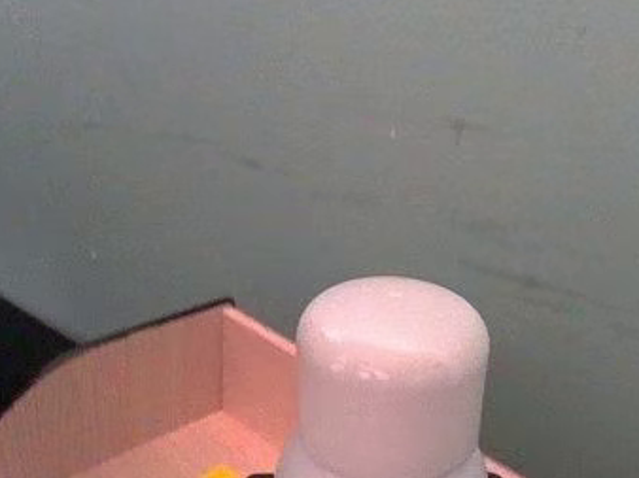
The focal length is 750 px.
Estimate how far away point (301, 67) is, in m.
0.35
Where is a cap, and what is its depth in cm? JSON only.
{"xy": [394, 371], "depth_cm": 11.6}
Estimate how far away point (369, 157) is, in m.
0.34
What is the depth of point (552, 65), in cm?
27.8
